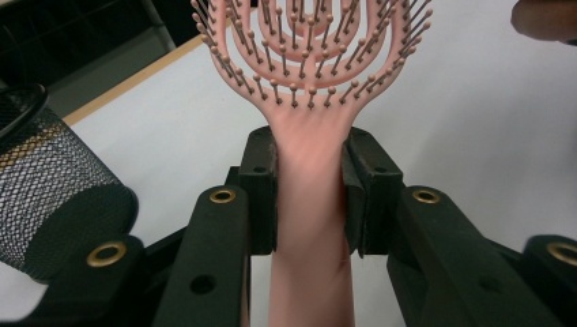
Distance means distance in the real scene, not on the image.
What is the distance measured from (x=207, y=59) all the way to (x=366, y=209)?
0.377m

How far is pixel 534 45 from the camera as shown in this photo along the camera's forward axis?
25.6 centimetres

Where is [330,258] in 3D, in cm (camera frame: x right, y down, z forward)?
(1.3, 2.9, 9.0)

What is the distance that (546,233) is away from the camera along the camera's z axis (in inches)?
5.71

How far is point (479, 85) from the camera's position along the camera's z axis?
23.5 centimetres

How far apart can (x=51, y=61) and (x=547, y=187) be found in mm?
1803

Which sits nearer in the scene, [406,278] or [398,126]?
[406,278]

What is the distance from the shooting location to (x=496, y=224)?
0.154 metres

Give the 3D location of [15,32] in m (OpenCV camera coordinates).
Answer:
(-1.169, -0.563, 1.264)

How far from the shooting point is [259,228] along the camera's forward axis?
75 mm

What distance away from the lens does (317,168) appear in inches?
3.39

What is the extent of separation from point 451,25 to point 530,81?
0.121 metres

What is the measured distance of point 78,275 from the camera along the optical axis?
50 mm

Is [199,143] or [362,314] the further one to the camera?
[199,143]

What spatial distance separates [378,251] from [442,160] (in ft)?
0.464

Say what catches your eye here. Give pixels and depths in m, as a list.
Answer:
- pink hairbrush (309, 61): 0.093 m

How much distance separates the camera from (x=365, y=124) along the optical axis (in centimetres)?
23.1

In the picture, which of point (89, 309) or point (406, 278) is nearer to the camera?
point (89, 309)
